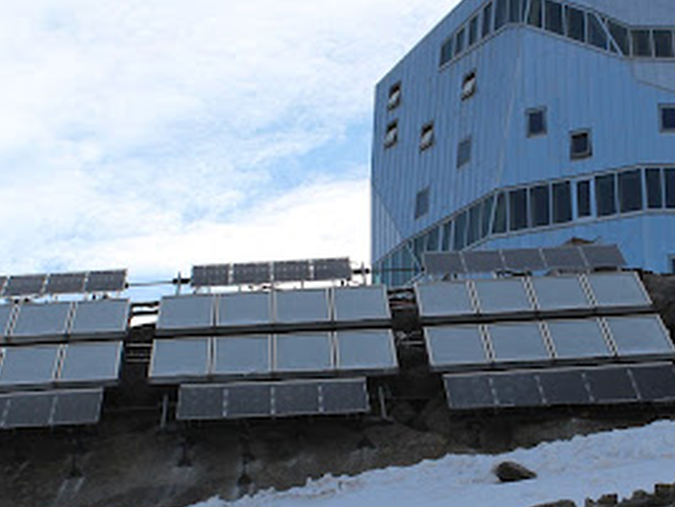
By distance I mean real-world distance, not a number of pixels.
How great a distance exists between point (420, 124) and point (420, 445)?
3214 cm

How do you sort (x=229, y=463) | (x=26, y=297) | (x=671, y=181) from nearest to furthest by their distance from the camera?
1. (x=229, y=463)
2. (x=26, y=297)
3. (x=671, y=181)

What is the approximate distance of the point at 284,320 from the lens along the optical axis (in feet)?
109

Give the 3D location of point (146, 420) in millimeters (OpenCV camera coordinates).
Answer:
(-4549, 3987, 30959)

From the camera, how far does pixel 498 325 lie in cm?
3242

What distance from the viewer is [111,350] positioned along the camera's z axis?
32.2 meters

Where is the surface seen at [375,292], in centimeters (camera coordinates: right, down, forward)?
(101, 104, 3457)

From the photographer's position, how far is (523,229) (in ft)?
167

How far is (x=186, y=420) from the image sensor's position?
1171 inches

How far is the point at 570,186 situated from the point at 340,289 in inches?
743

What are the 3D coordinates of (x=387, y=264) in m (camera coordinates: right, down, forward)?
(2.40, 0.55, 61.74)

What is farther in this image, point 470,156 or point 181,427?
point 470,156

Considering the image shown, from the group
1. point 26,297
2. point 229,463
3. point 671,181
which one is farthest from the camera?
point 671,181

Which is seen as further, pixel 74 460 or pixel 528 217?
pixel 528 217

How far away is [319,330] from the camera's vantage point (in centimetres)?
3311

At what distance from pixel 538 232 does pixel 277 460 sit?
78.1 feet

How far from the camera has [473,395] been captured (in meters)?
29.6

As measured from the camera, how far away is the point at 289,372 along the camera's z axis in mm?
30843

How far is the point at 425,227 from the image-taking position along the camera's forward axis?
2251 inches

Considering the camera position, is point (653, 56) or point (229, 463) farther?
point (653, 56)

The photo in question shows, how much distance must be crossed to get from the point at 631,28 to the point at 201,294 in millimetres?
25926

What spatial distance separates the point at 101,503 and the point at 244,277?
34.0ft

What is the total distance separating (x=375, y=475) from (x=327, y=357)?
4617mm
